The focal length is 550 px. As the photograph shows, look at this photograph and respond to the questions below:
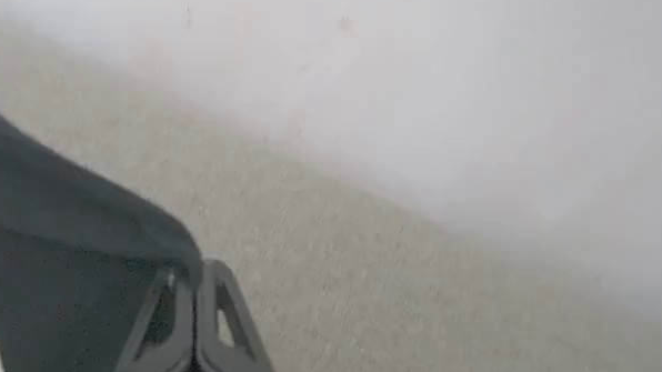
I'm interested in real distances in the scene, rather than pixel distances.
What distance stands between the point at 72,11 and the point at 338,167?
0.290 meters

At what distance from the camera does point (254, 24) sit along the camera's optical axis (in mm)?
443

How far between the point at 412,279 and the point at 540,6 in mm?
187

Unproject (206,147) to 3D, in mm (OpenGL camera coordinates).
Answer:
(-83, 26, -358)

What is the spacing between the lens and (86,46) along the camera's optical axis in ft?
1.664

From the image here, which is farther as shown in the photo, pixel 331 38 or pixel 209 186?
pixel 331 38

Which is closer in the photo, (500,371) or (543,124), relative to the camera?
(500,371)

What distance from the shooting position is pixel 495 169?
474 mm

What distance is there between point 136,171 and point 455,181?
27.8 cm

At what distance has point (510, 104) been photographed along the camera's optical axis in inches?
16.98

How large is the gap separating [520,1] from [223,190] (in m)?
0.219

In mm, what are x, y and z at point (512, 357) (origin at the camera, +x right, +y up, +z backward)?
(95, -93, -325)

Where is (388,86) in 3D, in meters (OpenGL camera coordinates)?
(0.041, 0.077, -0.449)

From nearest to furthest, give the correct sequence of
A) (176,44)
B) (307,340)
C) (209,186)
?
(307,340) < (209,186) < (176,44)

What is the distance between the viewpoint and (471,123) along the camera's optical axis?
0.450 metres

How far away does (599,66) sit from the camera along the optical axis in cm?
39.4

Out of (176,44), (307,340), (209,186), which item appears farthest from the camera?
(176,44)

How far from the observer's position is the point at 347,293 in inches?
12.20

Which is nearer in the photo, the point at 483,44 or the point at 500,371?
the point at 500,371

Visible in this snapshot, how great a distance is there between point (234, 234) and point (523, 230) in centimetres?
28.8

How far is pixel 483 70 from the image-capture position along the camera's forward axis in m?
0.419

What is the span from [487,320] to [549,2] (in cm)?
19.6

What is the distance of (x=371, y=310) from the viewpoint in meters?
0.309
